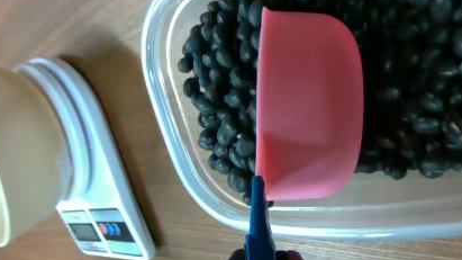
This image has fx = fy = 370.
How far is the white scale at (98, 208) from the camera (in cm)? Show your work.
True size ≈ 21.5 cm
Edge pixels: (40, 58), (117, 257)
Size in the image = √((117 - 40)² + (257 - 58)²) = 213 px
Depth = focal length × true size / size in the image = 370 × 21.5 / 213 = 37.3 cm
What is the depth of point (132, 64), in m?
0.302
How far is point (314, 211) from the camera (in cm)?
15.1
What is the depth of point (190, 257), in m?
0.335
